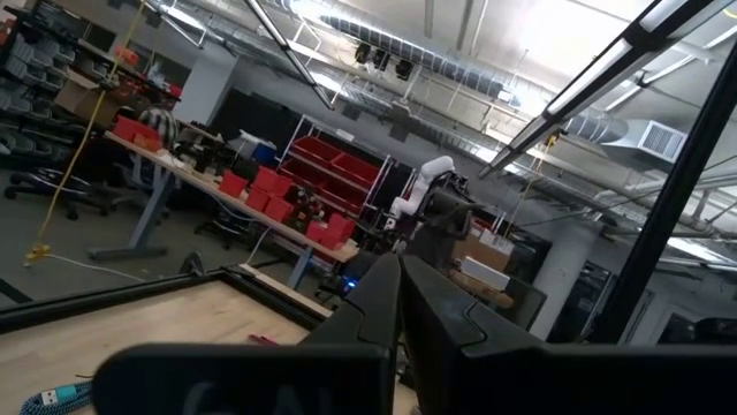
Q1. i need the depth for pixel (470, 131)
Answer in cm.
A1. 460.6

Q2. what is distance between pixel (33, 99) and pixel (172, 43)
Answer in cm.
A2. 198.7

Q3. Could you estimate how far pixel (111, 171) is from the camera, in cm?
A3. 370.5

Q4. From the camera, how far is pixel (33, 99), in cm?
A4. 332.5

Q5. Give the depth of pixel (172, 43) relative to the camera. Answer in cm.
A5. 485.1

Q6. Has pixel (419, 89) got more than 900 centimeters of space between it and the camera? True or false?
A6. false

